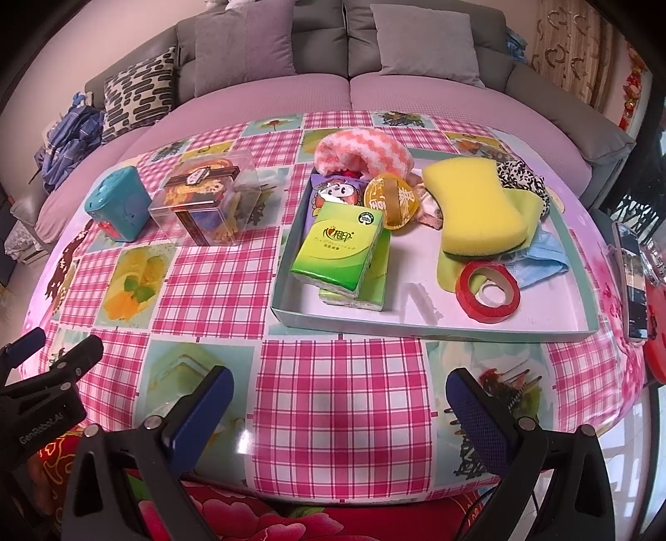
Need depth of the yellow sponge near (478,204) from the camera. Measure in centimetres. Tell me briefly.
Approximately 17.5 cm.
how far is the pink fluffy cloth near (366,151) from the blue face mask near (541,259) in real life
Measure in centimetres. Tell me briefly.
approx 20.4 cm
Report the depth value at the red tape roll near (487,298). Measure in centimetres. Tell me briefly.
About 19.5 cm from the camera.
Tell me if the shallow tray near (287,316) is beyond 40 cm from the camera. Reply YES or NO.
NO
